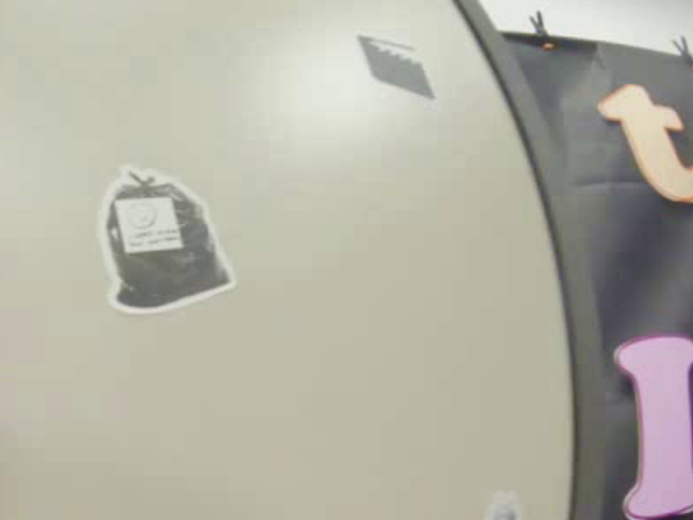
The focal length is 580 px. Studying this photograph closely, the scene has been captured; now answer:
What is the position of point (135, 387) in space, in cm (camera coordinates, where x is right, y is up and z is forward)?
(-6.3, -4.3, 15.4)

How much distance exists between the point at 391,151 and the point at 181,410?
162 mm

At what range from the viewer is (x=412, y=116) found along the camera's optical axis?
27.6 centimetres

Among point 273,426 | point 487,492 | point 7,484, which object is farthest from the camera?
point 487,492

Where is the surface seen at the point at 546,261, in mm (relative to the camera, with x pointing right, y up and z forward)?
(112, 5, 298)

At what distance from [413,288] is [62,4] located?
0.198 meters

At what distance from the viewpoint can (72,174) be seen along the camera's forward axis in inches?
6.63

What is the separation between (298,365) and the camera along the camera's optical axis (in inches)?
7.42

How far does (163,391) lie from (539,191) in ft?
0.831

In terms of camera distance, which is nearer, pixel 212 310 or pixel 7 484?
pixel 7 484

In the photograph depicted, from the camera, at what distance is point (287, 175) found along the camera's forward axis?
0.709ft

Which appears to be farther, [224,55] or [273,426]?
[224,55]

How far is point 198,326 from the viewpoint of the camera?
17.3 cm

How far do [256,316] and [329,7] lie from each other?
208 millimetres

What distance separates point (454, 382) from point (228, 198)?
12.3cm

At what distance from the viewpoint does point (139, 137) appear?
187 millimetres

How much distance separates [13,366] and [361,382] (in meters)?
0.121

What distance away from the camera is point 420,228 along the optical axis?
0.809 ft

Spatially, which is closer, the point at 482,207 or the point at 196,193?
the point at 196,193

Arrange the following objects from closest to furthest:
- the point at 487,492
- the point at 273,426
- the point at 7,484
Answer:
the point at 7,484, the point at 273,426, the point at 487,492

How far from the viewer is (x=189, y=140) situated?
0.198 metres

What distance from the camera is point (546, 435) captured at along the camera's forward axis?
10.17 inches

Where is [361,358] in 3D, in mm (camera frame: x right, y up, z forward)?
(6, -40, 205)
